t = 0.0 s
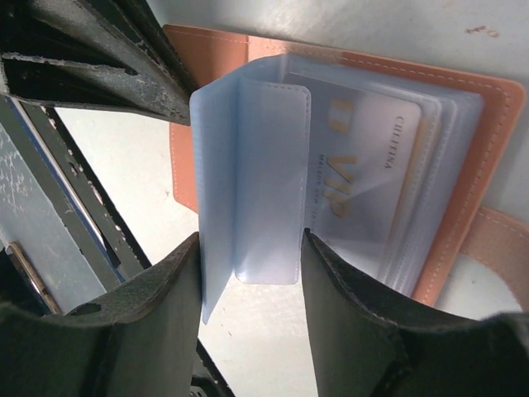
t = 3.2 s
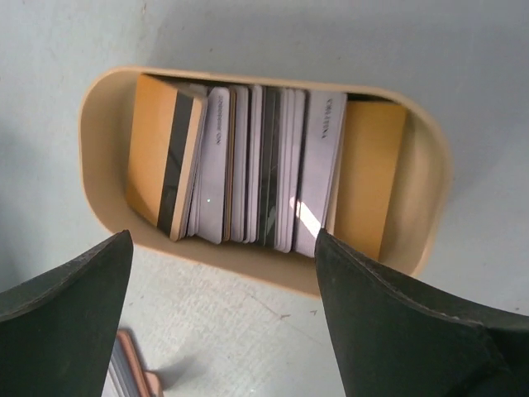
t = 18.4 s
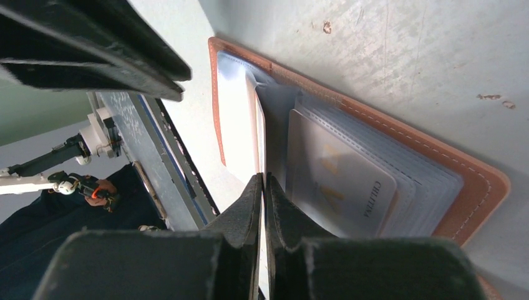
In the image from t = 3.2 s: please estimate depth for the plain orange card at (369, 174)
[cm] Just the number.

17.0

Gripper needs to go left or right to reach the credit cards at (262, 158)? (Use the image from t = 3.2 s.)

right

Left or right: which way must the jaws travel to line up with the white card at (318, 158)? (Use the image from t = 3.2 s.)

right

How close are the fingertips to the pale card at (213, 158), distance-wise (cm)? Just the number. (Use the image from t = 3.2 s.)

5.4

